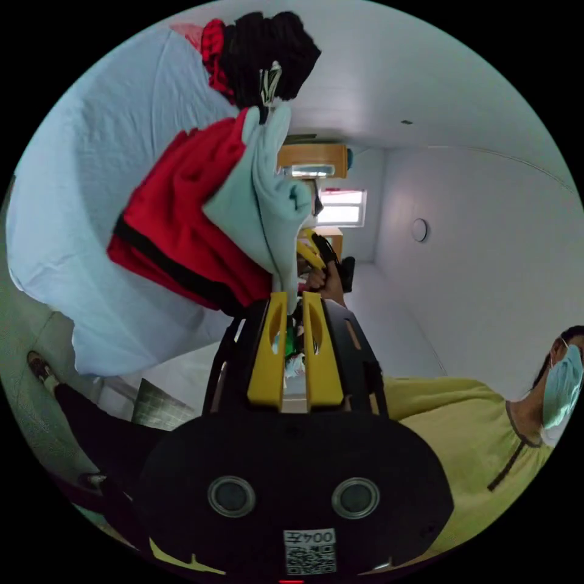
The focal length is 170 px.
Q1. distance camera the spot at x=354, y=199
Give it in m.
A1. roughly 2.66 m

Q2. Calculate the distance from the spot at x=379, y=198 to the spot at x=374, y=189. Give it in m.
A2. roughly 0.18 m

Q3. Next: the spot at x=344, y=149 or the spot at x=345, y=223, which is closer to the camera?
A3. the spot at x=344, y=149

